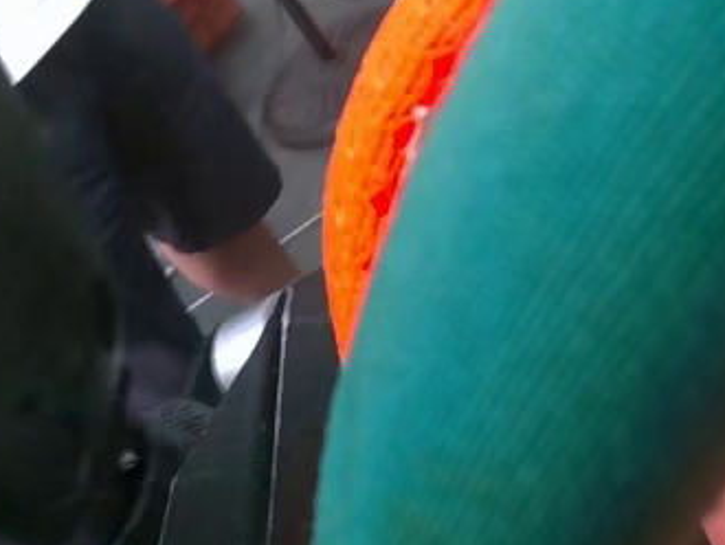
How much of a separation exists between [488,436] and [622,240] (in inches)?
0.51

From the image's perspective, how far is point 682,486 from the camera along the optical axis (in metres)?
0.05

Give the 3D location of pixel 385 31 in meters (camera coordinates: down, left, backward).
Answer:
(-0.020, -0.002, -0.073)

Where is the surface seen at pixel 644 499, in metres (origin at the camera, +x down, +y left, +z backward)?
(0.013, -0.016, -0.050)

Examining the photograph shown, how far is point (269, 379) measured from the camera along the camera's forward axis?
0.08m

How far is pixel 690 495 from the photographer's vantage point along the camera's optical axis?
5.1 centimetres

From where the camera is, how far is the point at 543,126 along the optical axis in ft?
0.15

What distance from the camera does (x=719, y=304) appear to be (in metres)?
0.05

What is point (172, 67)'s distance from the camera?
30.26 inches

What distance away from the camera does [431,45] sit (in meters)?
0.06

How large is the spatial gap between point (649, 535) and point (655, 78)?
0.03 m

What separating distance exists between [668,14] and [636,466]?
24 mm

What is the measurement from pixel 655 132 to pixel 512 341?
0.044 feet

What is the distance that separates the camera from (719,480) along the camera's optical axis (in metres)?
0.05

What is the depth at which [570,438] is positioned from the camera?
0.156 ft

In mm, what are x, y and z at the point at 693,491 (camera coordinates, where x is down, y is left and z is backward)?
(13, -19, -51)
